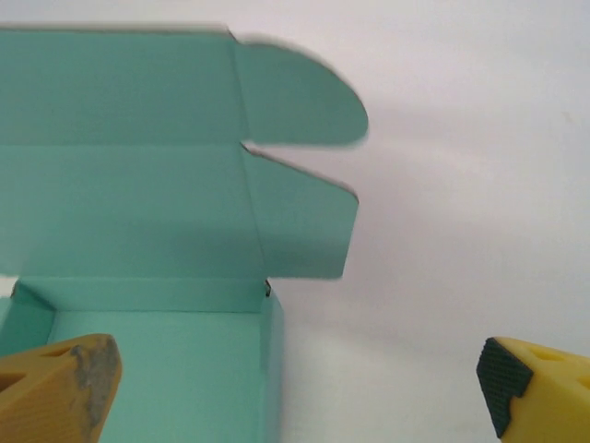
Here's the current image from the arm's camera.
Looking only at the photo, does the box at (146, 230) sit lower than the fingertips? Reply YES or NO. NO.
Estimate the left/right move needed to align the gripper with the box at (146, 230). 62 millimetres left.
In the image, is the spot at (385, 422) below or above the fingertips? Below.
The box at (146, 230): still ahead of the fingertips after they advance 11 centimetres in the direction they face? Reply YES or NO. NO.
